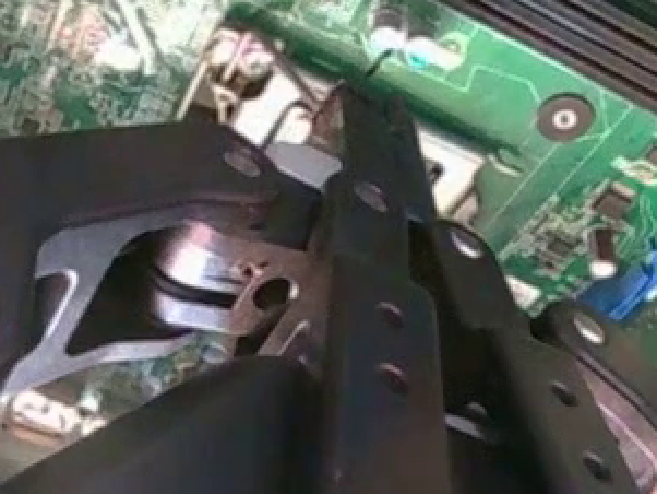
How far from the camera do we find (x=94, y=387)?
0.269 meters

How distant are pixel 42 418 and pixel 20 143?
193 mm

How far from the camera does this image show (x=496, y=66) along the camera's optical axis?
0.179m

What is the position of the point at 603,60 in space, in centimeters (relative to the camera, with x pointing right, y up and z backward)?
(5.4, 3.7, -16.8)

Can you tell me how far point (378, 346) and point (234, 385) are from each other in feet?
0.049

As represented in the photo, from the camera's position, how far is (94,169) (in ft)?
0.312

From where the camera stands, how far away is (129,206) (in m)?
0.094

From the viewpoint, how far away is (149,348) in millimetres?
109

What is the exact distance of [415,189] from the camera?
0.135 m

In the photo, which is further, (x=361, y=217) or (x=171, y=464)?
(x=361, y=217)

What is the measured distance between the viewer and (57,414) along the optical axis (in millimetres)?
268

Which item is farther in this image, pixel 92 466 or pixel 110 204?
pixel 110 204

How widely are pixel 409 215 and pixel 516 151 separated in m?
0.076

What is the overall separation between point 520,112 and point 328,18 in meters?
0.046

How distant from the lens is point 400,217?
12.0cm

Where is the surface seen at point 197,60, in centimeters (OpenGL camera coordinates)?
(-2.9, 4.1, -18.6)

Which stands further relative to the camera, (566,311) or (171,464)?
(566,311)
